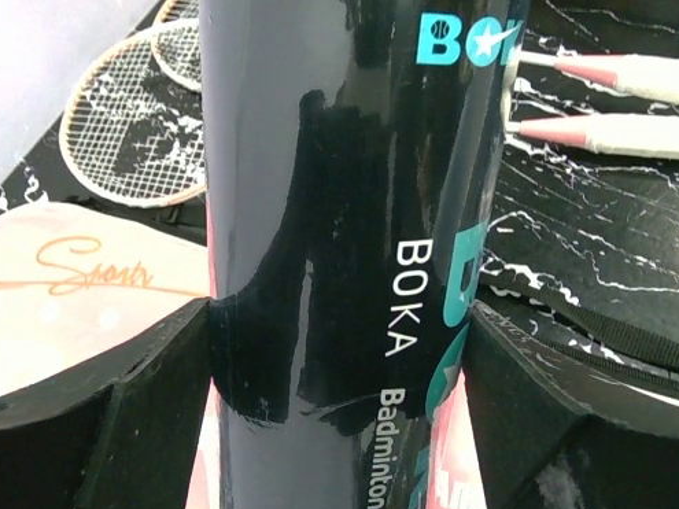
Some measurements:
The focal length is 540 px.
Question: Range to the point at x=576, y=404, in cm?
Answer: Roughly 8.0 cm.

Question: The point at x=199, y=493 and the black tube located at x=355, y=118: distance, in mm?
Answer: Roughly 336 mm.

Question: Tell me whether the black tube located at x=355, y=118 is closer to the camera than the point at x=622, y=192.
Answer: Yes.

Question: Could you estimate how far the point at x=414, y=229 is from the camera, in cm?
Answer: Roughly 10.1 cm.

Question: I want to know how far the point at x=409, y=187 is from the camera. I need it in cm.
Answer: Roughly 9.6 cm.

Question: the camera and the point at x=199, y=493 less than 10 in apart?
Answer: No.

